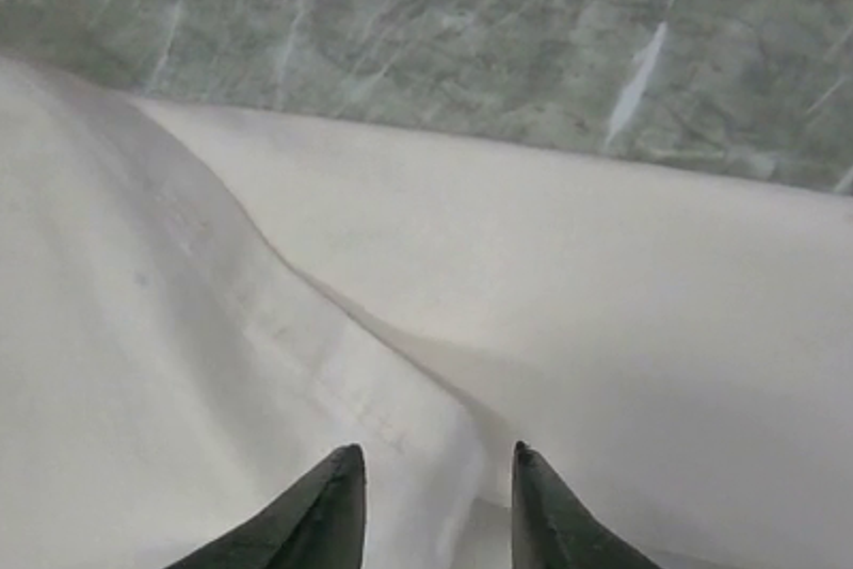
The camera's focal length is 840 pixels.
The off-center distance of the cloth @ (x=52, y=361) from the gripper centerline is 0.105 m to the left.
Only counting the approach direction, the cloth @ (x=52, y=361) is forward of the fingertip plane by 0.062 m.
